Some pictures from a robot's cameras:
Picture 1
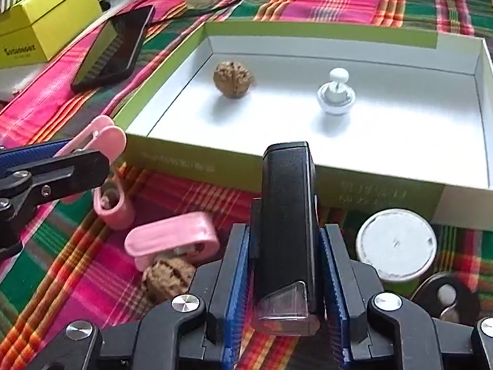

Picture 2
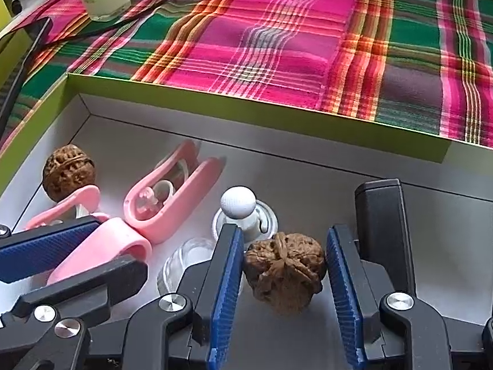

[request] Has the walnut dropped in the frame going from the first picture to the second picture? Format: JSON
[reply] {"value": "yes"}
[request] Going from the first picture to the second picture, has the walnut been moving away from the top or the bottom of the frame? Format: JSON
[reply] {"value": "the top"}
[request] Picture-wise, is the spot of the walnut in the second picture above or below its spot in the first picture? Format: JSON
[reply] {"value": "below"}
